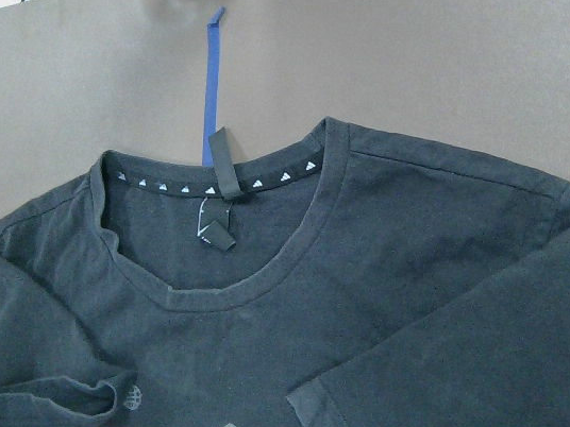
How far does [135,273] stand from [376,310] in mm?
179

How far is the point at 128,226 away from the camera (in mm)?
380

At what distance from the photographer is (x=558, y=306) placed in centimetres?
25.7

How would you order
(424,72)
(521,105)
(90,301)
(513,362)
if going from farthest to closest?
(90,301) → (424,72) → (521,105) → (513,362)

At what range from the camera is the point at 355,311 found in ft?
0.995

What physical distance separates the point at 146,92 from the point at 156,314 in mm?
173

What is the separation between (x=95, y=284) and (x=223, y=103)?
0.169 metres

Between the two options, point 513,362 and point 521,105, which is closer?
point 513,362

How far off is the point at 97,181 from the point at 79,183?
0.030 m

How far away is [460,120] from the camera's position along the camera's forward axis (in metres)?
0.297

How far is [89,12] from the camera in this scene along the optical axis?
42.7 cm

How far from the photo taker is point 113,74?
0.409 meters

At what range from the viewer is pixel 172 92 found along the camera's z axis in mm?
384

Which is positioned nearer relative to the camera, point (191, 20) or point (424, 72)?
point (424, 72)

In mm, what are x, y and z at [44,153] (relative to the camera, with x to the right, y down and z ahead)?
(-205, -51, 428)

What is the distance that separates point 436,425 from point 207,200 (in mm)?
207

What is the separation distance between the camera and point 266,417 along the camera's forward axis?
31.6 cm

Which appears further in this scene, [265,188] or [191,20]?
[191,20]

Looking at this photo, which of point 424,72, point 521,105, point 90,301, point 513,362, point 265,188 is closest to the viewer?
point 513,362

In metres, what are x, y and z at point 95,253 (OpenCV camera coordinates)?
(-0.146, 0.031, 0.386)

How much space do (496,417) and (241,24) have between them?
309 mm

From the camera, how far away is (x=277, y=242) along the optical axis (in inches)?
13.04

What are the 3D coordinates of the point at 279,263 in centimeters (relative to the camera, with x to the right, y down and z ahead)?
(-0.4, 3.3, 32.4)
